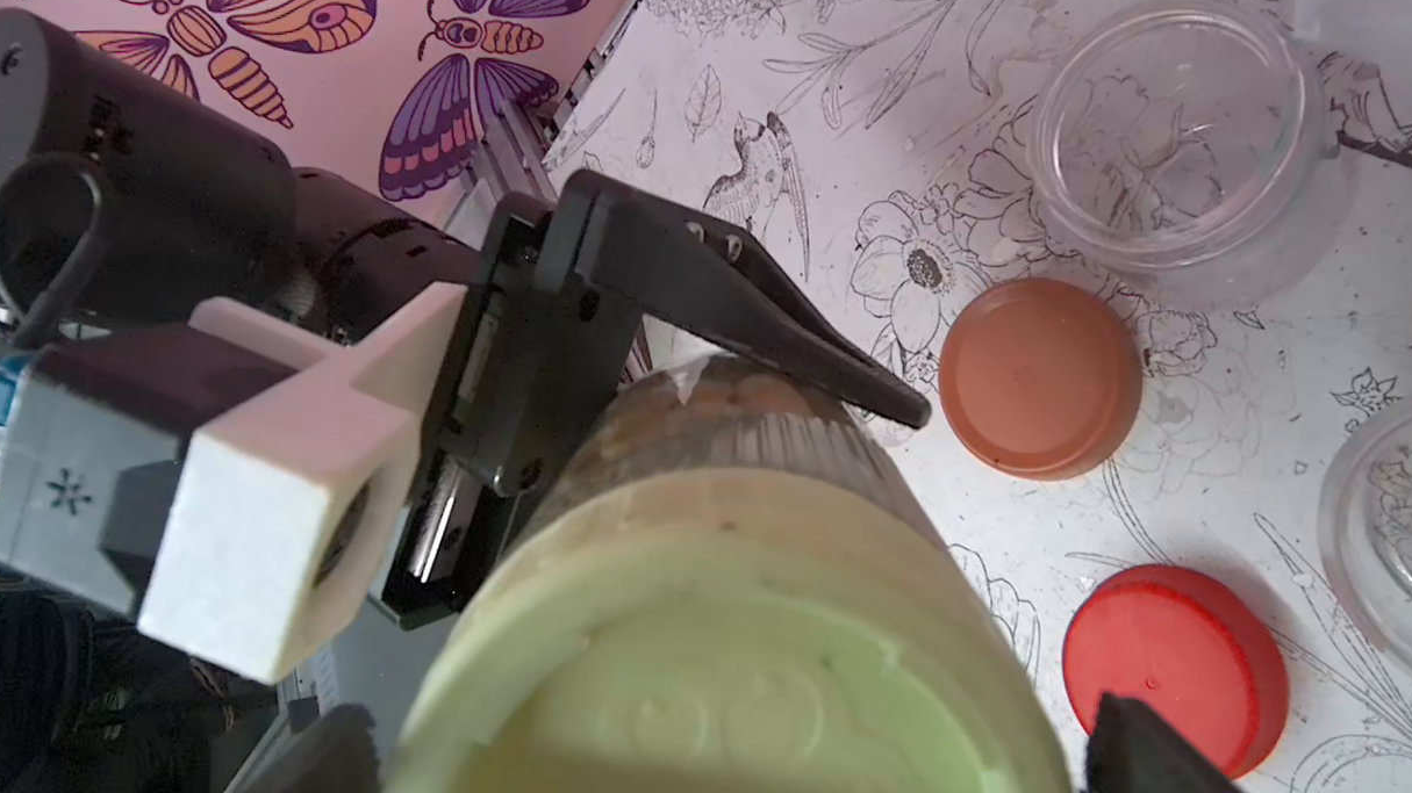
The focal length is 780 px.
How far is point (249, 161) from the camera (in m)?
0.196
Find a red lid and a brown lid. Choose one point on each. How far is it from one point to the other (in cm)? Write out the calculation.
Red lid: at (1170, 646), depth ≈ 28.0 cm
Brown lid: at (1039, 355), depth ≈ 33.9 cm
Offset in the image plane ≈ 9.6 cm
Depth offset = 33.9 - 28.0 = 5.9 cm
Straight-line distance = sqrt(offset in the image plane^2 + depth offset^2) = sqrt(9.6^2 + 5.9^2) = 11.3 cm
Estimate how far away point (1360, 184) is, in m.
0.290
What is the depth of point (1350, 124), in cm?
29.5
